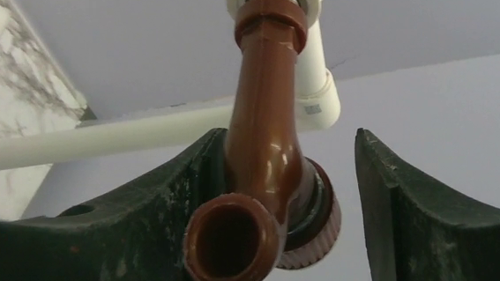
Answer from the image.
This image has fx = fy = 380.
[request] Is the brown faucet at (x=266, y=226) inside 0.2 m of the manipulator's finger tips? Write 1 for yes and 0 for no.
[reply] 1
